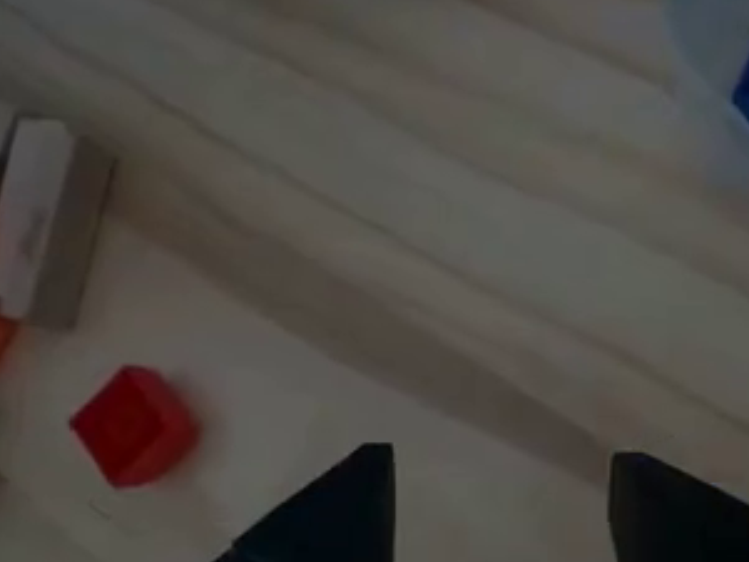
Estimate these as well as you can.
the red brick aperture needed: 3.9 cm
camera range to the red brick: 28.5 cm
